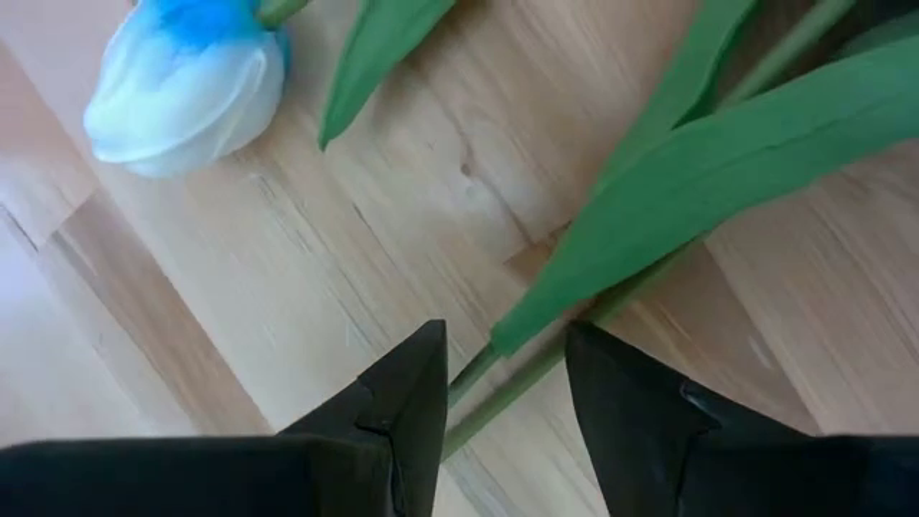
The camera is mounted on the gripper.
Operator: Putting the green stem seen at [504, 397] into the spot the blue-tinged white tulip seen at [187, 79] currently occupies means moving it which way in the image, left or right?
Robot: Left.
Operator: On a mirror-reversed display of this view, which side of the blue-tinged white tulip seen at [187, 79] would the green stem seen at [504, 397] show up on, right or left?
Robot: Left.
